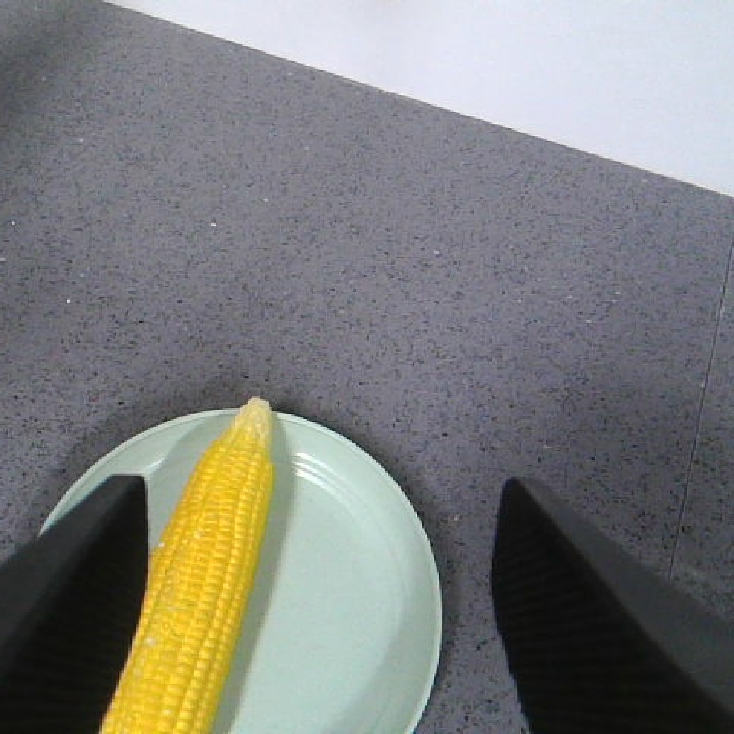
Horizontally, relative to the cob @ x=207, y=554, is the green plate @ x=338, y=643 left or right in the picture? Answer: right
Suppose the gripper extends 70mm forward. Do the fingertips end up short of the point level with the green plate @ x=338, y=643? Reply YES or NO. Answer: YES
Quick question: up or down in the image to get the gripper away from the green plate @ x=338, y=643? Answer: up
